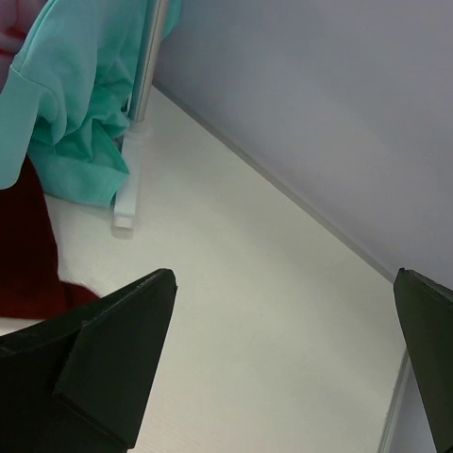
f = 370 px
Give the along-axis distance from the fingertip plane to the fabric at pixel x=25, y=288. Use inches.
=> 5.2in.
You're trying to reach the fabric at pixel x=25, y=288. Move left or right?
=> Left.
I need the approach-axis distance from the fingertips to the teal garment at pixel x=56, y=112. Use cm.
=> 22.7cm.
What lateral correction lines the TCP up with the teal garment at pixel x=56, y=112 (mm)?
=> Left by 217mm.
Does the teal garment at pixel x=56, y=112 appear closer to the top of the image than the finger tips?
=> Yes.
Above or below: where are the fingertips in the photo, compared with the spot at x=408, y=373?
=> Above.
